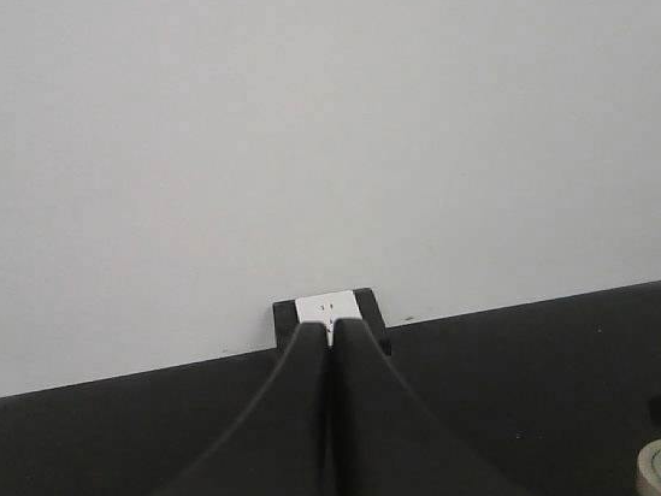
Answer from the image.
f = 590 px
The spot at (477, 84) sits 0.825 metres from the camera.
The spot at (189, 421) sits 0.705 metres from the camera.
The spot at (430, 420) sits 0.081 metres from the camera.
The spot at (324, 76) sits 0.774 metres from the camera.
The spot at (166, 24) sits 0.713 metres from the camera.
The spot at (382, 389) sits 0.090 metres from the camera.
